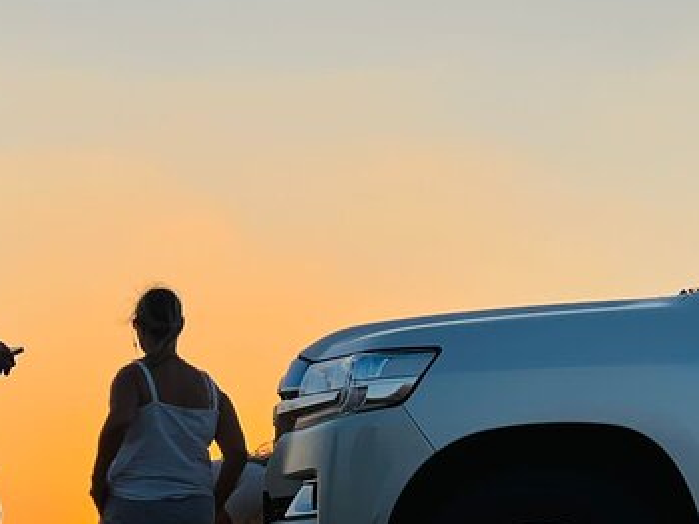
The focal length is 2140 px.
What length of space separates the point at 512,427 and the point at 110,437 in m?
2.23

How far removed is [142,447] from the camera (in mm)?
8386

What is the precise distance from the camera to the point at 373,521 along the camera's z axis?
690 cm

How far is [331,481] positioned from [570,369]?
87 centimetres

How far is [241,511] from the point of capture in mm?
9644

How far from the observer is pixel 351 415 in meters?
7.02

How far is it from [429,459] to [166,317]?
197cm

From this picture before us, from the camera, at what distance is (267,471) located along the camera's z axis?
7.47 m

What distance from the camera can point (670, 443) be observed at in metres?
6.66

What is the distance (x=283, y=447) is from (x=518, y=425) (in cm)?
95

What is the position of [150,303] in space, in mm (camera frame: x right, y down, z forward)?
(-792, 166, 8507)

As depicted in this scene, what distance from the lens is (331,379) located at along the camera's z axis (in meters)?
7.18

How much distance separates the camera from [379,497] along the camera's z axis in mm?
6897

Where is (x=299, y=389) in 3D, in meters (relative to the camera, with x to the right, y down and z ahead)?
(-0.17, 0.44, 7.34)

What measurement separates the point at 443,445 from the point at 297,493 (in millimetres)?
638

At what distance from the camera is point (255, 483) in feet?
31.9

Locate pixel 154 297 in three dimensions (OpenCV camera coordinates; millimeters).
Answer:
(-779, 143, 8540)

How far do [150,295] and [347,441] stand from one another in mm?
1824
